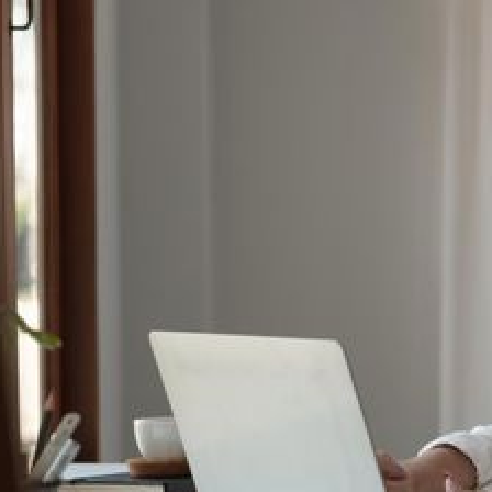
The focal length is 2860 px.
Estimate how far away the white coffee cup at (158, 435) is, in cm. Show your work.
Opposite edges: (134, 440), (181, 440)
Actual size ≈ 5.3 cm
Size in pixels = 181 - 134 = 47 px
Depth = focal length × actual size / size in pixels = 2860 × 5.3 / 47 = 322.5 cm
